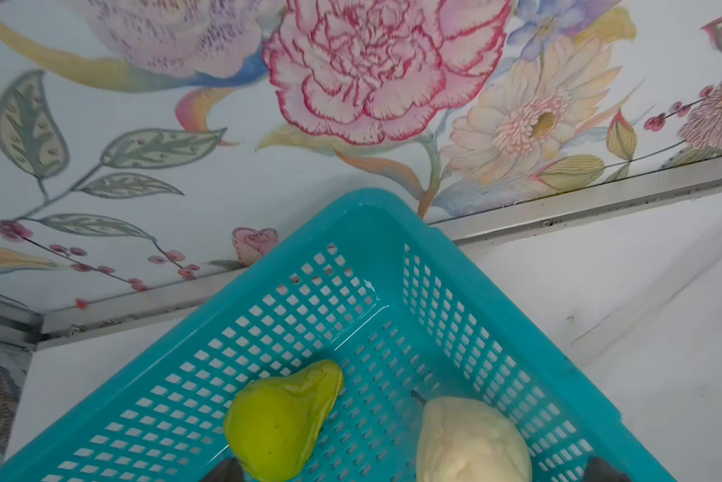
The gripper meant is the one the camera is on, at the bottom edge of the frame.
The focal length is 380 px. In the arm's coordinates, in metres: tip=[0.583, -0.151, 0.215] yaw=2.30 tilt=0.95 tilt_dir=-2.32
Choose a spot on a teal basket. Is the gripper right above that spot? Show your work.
Teal basket: pixel (521, 343)
Spot straight below the gripper: (446, 476)
Offset right in the image ≈ 0.045 m
Offset up in the image ≈ 0.059 m
Image right, in the arm's axes = (cos(yaw), sin(yaw)) = (cos(2.30), sin(2.30)) = (-0.666, 0.746)
Image up, in the arm's axes = (-sin(yaw), cos(yaw)) = (-0.746, -0.666)
Move = offset right * image right + offset up * image up = 0.045 * (-0.666, 0.746) + 0.059 * (-0.746, -0.666) = (-0.074, -0.006) m
Target = tip + move = (0.583, -0.151) + (-0.074, -0.006) = (0.509, -0.157) m
Distance to move = sqrt((-0.074)^2 + (-0.006)^2) = 0.074 m
Lined up (within 0.02 m)? 0.074 >= 0.02, so no
